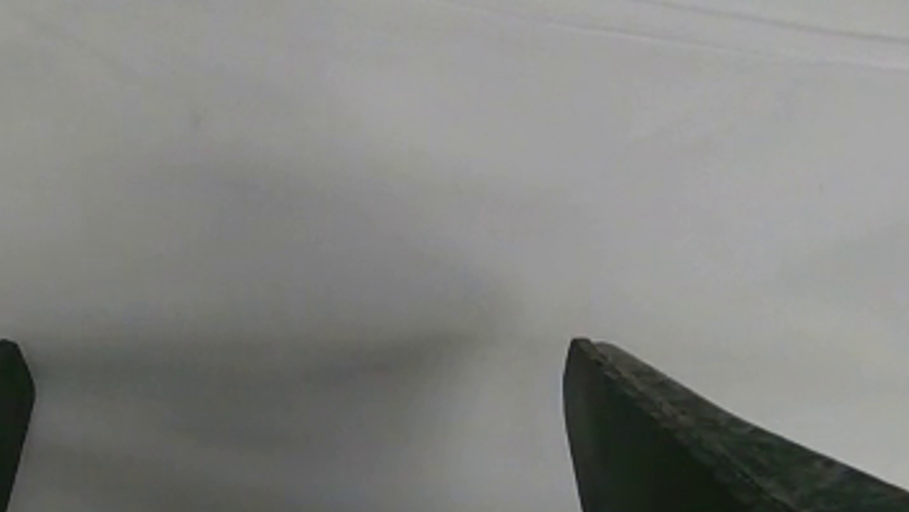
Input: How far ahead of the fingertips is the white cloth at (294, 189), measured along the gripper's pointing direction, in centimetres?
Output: approximately 3.1 cm
